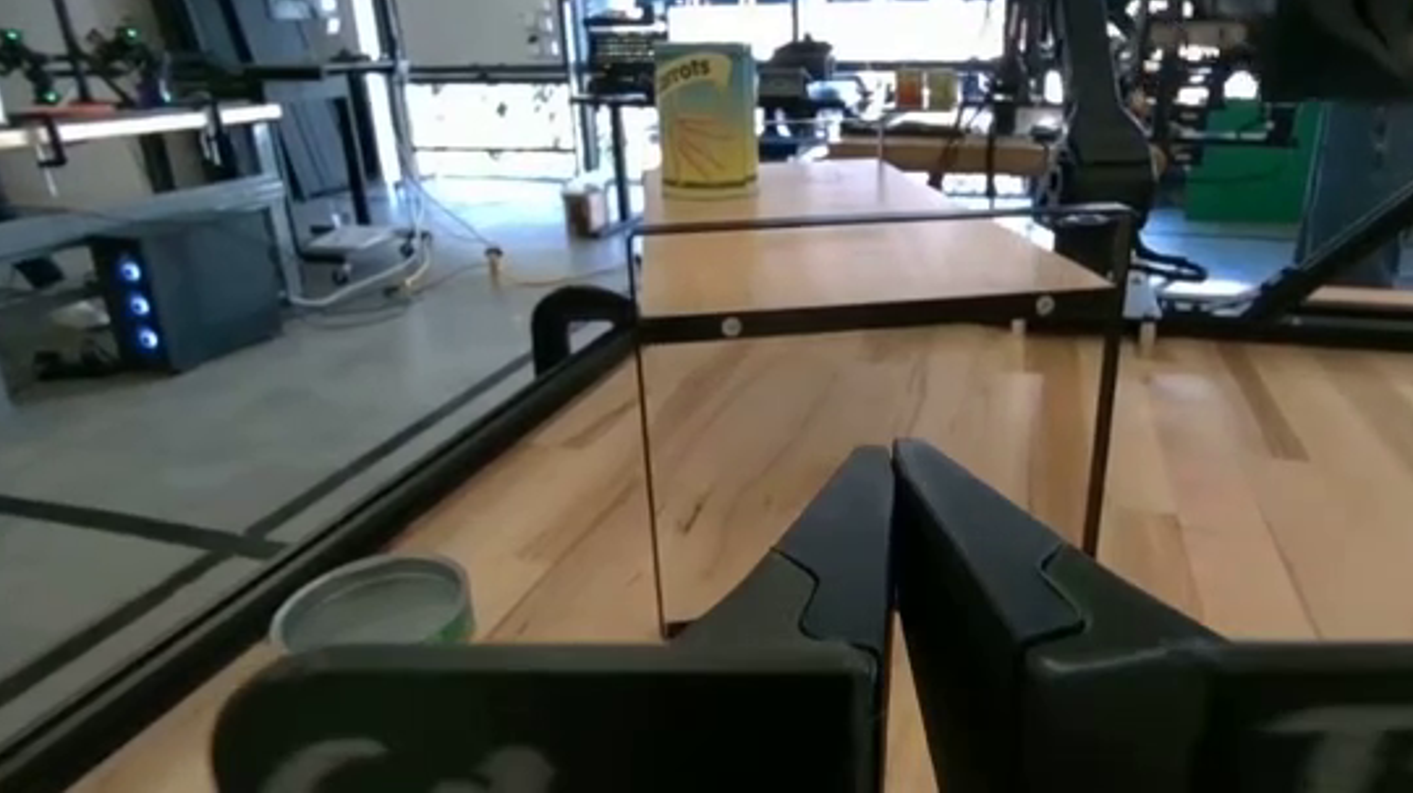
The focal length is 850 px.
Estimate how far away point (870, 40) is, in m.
4.127
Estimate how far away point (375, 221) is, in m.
3.958
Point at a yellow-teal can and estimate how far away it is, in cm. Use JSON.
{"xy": [705, 71], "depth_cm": 52.7}
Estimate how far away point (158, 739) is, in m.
0.321
